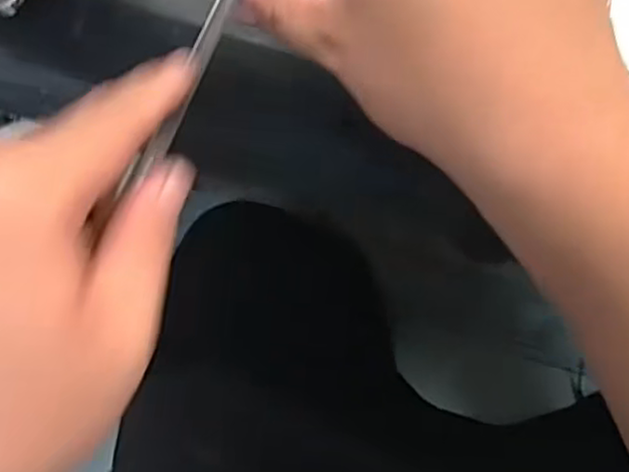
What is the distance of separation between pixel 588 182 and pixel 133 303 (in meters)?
0.140

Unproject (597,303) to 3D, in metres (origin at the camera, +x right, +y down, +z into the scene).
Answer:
(0.090, 0.021, 0.227)

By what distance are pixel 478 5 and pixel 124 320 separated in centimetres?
14.0

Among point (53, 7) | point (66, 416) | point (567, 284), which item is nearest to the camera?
point (66, 416)

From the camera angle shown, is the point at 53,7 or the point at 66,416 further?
the point at 53,7

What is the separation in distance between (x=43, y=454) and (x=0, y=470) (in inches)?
0.40

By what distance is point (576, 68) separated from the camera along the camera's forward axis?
0.697 ft

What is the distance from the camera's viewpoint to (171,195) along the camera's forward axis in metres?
0.240

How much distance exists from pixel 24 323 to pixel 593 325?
0.171 m

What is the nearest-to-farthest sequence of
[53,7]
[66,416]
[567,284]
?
[66,416], [567,284], [53,7]

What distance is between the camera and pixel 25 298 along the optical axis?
18.7cm

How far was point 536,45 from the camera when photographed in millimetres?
208

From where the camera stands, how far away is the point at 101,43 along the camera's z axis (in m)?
0.362

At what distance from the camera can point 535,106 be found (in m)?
0.209

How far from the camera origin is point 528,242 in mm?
231

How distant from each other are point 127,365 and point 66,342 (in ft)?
0.068

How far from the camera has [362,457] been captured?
54.7 centimetres

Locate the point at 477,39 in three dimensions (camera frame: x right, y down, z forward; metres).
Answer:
(0.050, -0.060, 0.208)

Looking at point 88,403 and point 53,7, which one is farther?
point 53,7

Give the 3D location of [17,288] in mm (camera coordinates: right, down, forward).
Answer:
(-76, 12, 186)

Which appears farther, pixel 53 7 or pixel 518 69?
pixel 53 7

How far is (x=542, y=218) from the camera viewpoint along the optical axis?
0.726ft

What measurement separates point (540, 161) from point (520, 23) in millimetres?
43
